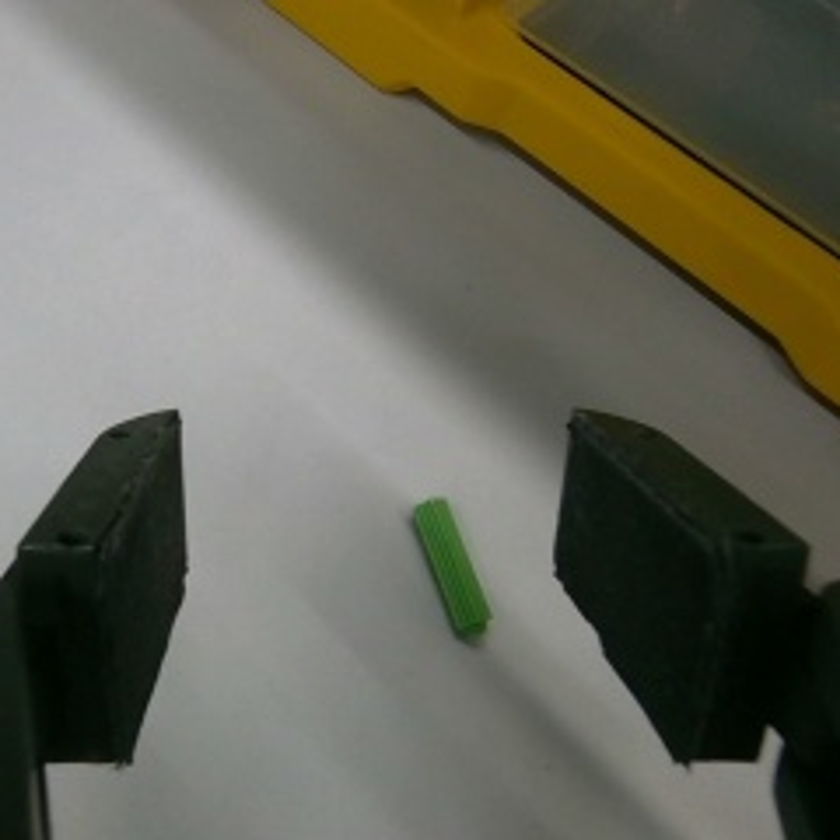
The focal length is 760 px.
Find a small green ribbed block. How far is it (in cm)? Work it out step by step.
Pixel: (456, 586)
Endpoints: (429, 503), (475, 631)
Size in pixels = √((475 − 429)² + (631 − 503)²) = 136 px
Actual size ≈ 2.4 cm
Distance from the camera = focal length × actual size / size in pixels = 760 × 2.4 / 136 = 13.4 cm
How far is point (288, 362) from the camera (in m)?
0.157
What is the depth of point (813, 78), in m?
0.133
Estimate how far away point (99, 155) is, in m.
0.178
